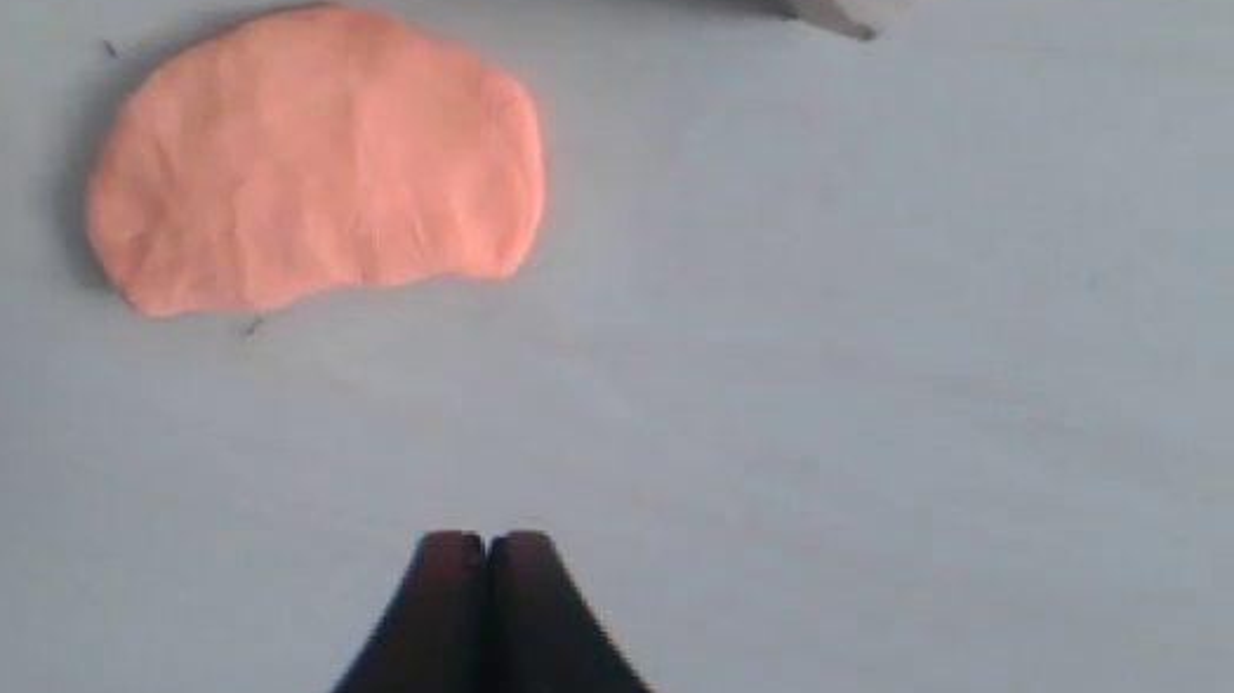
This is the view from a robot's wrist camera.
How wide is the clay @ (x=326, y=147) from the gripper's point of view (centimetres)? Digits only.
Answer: 4.4
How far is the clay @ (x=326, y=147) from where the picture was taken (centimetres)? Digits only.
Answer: 18.2
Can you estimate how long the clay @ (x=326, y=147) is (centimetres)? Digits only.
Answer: 7.5
